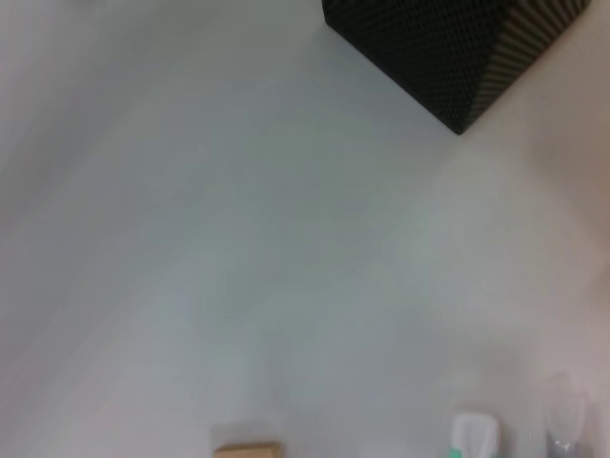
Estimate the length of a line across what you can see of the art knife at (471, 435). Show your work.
Actual size ≈ 1.7 cm
Endpoints: (450, 435), (500, 435)
Size in the image = 500 − 450 = 50 px
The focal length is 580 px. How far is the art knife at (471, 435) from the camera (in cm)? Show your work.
Distance from the camera = focal length × actual size / size in the image = 580 × 1.7 / 50 = 19.7 cm
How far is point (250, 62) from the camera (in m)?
0.232
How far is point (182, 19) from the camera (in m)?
0.239
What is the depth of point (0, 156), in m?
0.239
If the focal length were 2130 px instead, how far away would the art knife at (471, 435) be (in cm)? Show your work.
Distance from the camera = focal length × actual size / size in the image = 2130 × 1.7 / 50 = 72.4 cm
